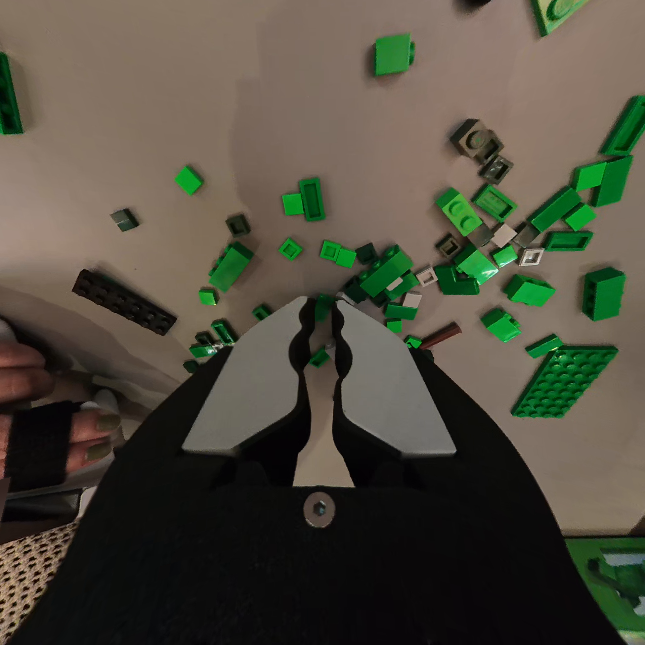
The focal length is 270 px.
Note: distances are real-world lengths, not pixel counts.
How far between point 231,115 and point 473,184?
0.311 ft

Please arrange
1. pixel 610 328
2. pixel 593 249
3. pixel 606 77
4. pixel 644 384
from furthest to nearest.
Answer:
pixel 644 384 > pixel 610 328 > pixel 593 249 > pixel 606 77

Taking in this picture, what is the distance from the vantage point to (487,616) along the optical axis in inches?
1.51

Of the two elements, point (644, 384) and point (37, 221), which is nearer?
point (37, 221)

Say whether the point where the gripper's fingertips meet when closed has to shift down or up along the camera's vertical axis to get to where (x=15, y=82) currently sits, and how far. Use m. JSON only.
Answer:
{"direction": "up", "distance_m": 0.075}

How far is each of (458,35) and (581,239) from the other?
92 mm

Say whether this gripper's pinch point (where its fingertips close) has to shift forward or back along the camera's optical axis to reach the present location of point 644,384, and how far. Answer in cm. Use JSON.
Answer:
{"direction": "forward", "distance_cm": 2.4}

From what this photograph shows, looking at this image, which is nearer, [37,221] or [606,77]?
[606,77]

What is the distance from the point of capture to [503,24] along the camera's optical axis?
8.0 cm

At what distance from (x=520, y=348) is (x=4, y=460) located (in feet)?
0.906

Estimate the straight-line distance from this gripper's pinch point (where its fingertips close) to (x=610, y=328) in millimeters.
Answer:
153

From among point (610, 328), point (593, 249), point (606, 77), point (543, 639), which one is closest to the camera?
point (543, 639)

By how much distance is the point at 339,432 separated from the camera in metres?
0.072

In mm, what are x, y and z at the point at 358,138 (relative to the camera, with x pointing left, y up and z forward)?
(-13, 68, 100)

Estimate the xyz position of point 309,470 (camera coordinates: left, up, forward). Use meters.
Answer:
(0.013, -0.147, 0.269)

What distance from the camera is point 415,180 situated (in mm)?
107

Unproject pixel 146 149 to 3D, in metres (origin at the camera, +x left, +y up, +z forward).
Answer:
(0.069, 0.068, 0.106)

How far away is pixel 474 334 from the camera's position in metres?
0.152

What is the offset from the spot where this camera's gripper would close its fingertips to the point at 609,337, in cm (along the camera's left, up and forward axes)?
(-15.6, -1.8, 0.4)

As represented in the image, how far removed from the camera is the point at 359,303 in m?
0.144

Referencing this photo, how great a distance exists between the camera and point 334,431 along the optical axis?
0.078 metres

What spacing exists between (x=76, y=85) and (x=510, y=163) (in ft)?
0.514

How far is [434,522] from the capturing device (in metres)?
0.048

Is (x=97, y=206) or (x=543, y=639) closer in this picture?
(x=543, y=639)

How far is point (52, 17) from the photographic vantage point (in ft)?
0.279

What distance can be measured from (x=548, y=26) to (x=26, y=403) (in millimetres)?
287
